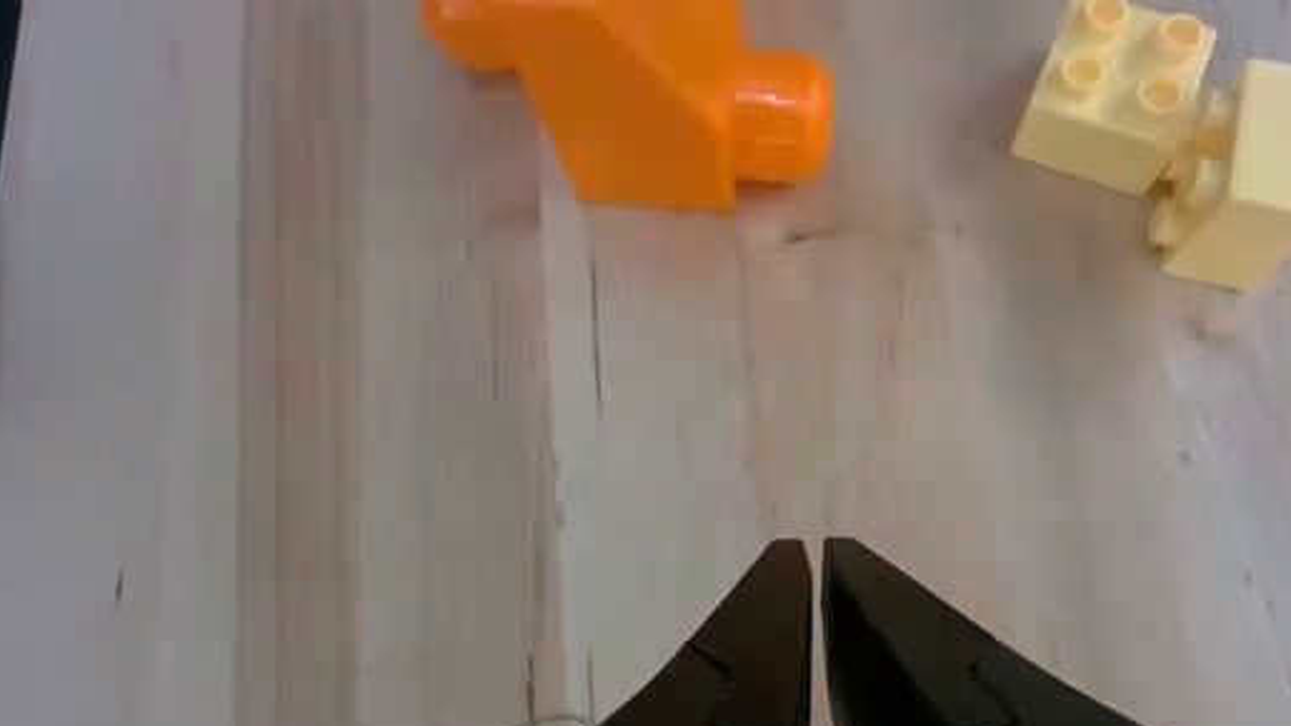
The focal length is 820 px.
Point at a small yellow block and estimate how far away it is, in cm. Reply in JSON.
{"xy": [1109, 121], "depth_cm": 16.7}
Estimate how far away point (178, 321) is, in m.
0.193
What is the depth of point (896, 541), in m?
0.168
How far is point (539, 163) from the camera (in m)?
0.197
